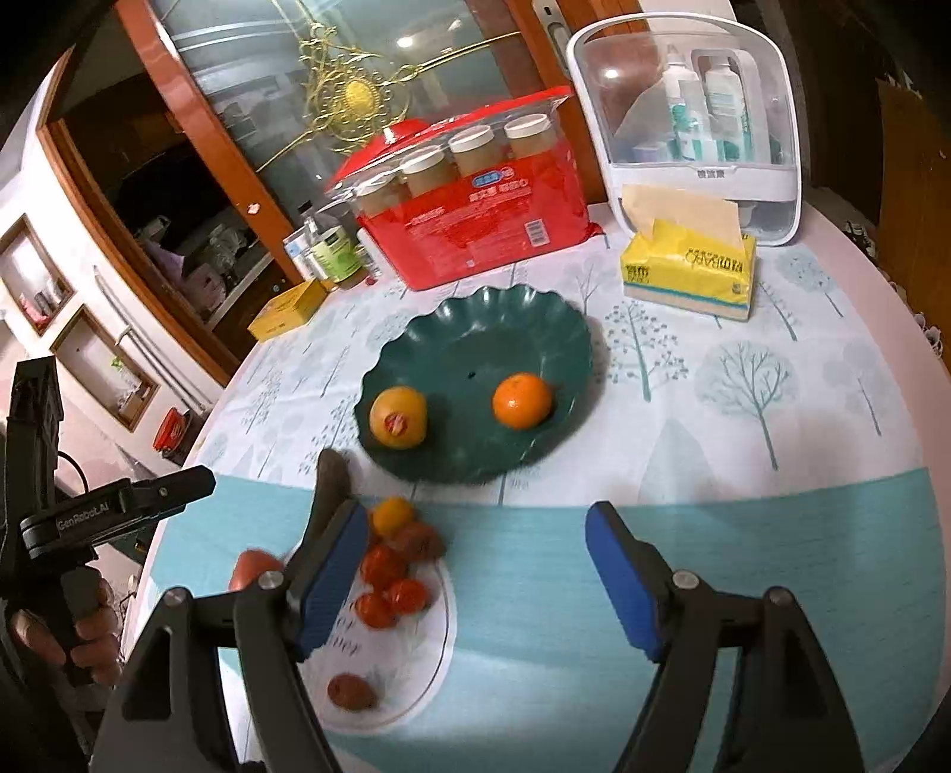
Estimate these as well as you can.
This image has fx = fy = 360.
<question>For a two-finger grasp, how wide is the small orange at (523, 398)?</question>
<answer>4.5 cm.</answer>
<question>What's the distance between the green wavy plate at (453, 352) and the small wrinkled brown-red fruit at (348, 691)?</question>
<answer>33.6 cm.</answer>
